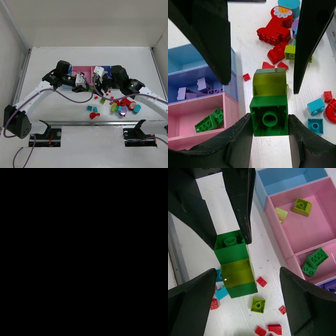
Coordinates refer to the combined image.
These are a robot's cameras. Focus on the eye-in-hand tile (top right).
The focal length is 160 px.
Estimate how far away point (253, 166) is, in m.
0.338
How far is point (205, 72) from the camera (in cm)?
37.4
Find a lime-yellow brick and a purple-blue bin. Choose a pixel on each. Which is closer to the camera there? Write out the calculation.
Lime-yellow brick: pixel (269, 82), depth: about 14.9 cm
Purple-blue bin: pixel (173, 87), depth: about 40.5 cm
Comparison: 14.9 < 40.5
Closer to the camera: lime-yellow brick
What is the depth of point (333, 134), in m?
0.331
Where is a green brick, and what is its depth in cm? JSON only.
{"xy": [269, 118], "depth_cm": 14.2}
